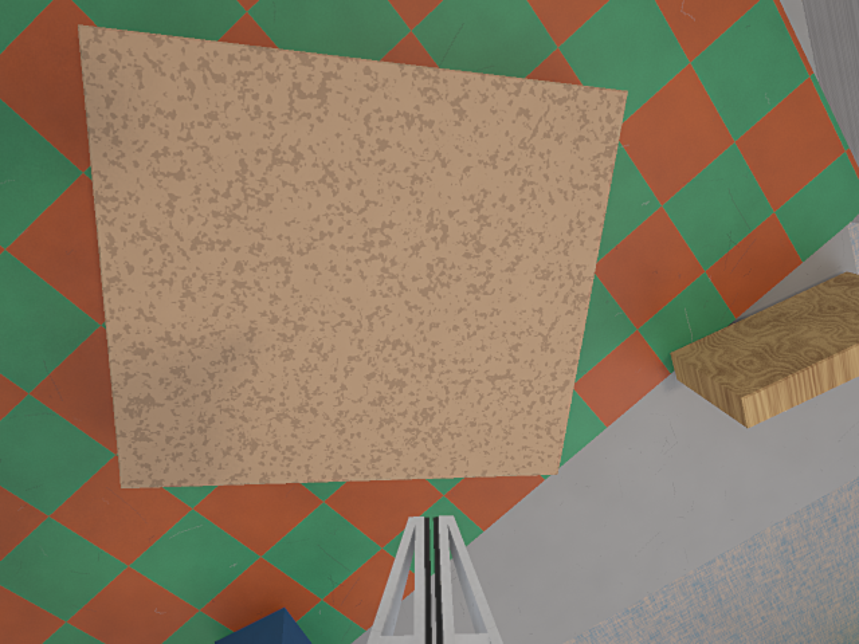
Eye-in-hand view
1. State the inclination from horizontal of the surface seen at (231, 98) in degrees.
0°.
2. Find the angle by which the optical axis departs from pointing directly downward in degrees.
22°.
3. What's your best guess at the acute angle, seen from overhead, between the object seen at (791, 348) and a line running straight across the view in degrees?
22°.
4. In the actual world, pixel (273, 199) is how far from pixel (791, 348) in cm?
26 cm.
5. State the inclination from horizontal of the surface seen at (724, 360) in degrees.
90°.
